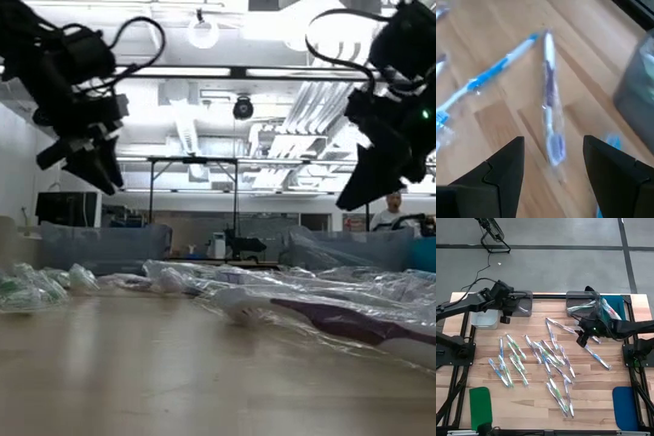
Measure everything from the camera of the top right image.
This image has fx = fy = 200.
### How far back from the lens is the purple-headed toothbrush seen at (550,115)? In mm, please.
215

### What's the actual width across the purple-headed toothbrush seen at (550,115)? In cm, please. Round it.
2

